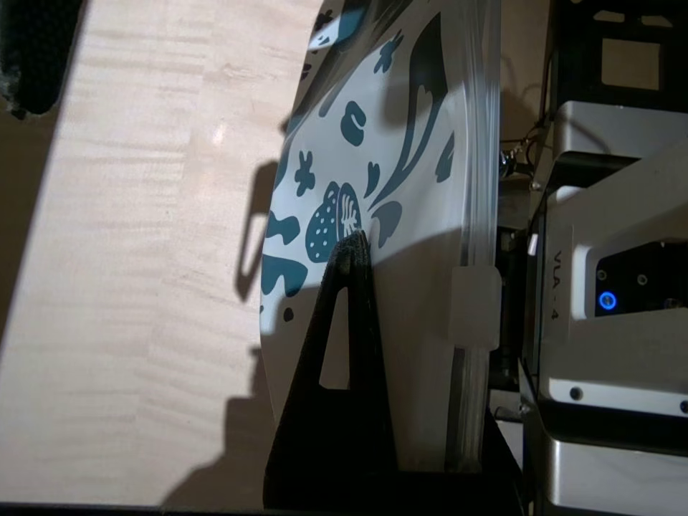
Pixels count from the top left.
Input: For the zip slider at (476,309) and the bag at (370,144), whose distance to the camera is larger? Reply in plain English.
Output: Comparing how far the zip slider at (476,309) and the bag at (370,144) are from the camera, the farther is the bag.
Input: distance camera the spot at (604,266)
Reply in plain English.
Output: In camera coordinates, the spot at (604,266) has a depth of 44.1 cm.
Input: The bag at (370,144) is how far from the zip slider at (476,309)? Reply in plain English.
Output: The Euclidean distance from the zip slider at (476,309) to the bag at (370,144) measures 6.6 cm.
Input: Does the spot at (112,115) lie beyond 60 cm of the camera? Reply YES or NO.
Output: NO
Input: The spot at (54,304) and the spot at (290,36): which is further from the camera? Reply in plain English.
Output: In this photo, of the spot at (54,304) and the spot at (290,36), the more distant one is the spot at (290,36).
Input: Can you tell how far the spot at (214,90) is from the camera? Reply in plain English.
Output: From where the picture was taken, the spot at (214,90) is about 27.9 cm away.
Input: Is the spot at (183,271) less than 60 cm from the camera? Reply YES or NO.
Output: YES
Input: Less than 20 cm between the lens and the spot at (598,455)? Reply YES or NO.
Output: NO
